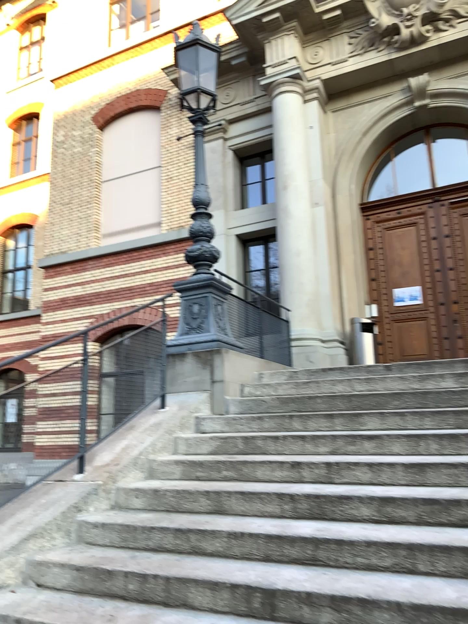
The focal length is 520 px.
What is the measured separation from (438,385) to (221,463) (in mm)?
1813

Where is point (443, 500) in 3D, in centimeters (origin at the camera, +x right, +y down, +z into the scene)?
(104, 96, 257)

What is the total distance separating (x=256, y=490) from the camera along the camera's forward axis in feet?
10.0

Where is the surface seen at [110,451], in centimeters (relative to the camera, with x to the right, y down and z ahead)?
(-88, 104, 372)

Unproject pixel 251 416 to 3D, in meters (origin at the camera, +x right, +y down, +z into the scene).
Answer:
(0.14, 0.89, 4.14)

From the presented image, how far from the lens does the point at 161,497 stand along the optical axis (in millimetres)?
3225

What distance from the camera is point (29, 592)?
2525 mm

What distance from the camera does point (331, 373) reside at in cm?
498

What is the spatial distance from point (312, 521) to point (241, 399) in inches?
74.0

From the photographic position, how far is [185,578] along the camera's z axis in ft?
7.85

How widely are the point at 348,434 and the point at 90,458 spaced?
5.85 ft

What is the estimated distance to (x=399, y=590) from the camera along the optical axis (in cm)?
208

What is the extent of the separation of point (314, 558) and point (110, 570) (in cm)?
99

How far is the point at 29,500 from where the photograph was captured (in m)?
3.15

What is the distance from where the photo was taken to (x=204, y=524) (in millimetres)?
2807

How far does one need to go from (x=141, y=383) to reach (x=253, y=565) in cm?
197

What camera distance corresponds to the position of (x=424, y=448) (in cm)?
317
